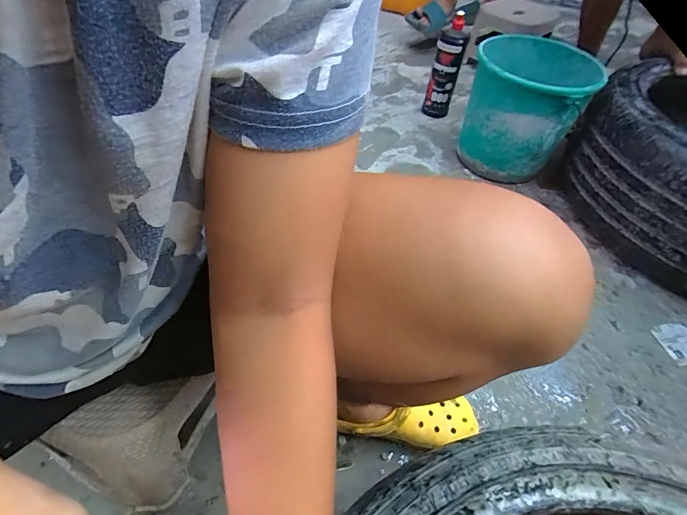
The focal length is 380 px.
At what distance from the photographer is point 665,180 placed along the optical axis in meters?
0.68

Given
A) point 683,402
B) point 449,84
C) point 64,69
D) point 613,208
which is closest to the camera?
point 64,69

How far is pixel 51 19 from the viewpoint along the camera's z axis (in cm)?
13.5

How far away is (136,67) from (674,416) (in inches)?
32.57

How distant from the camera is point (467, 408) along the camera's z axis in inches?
21.83

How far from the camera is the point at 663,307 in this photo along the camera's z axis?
766 millimetres

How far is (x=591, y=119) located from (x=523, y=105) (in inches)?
6.05

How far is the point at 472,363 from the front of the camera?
0.22 metres

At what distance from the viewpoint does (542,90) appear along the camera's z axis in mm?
803

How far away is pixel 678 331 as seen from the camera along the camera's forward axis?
715 millimetres

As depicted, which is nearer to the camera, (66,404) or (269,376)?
(269,376)

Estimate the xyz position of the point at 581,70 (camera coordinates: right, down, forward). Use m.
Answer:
(0.507, -0.398, 0.813)

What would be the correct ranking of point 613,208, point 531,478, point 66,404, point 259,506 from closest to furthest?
point 259,506 < point 531,478 < point 66,404 < point 613,208

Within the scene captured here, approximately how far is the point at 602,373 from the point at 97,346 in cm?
74.2

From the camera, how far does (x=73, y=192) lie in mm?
184

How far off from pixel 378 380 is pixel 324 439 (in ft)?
0.20

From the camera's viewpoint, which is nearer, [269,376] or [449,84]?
[269,376]

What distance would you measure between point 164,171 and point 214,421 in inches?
18.79

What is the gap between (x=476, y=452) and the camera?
347mm

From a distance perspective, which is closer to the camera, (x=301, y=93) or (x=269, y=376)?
(x=301, y=93)

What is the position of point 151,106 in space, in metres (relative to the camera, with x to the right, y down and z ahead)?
(-0.076, -0.060, 0.152)

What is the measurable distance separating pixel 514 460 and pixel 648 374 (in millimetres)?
472

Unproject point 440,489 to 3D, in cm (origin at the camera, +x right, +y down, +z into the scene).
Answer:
(8.1, 19.6, 32.2)
